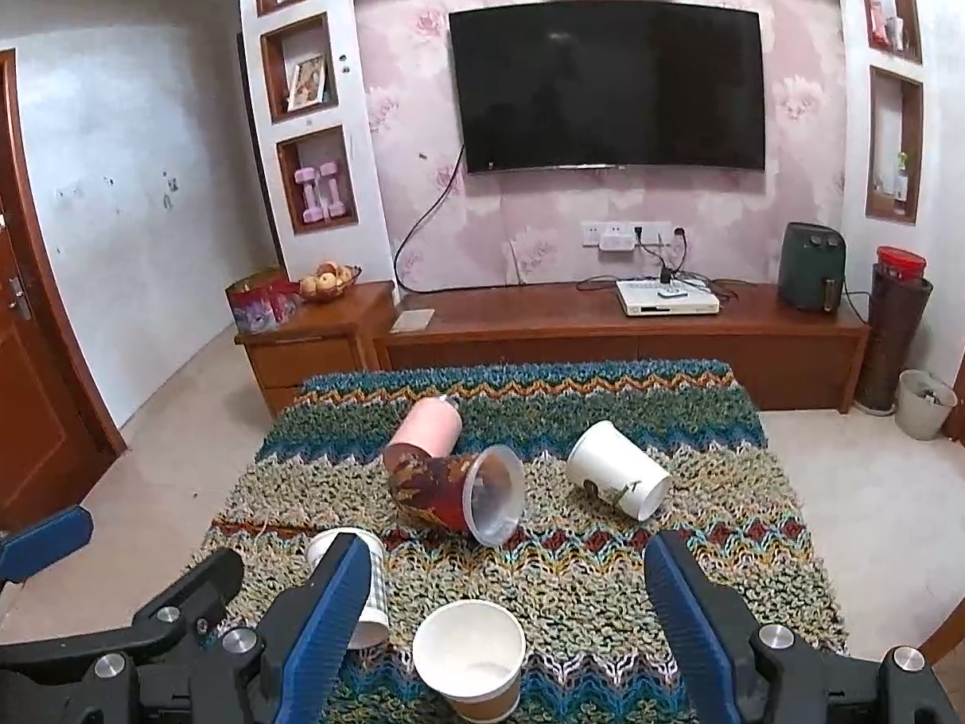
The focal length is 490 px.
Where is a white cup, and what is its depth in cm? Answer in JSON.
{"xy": [618, 470], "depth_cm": 43.7}
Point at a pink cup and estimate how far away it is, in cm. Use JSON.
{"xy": [423, 430], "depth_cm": 51.1}
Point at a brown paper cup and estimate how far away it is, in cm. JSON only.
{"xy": [475, 661], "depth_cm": 28.2}
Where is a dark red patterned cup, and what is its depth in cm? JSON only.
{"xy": [459, 486], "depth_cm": 40.9}
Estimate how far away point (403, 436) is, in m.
0.501
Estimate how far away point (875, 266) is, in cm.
134.8
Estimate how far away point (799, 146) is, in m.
1.382
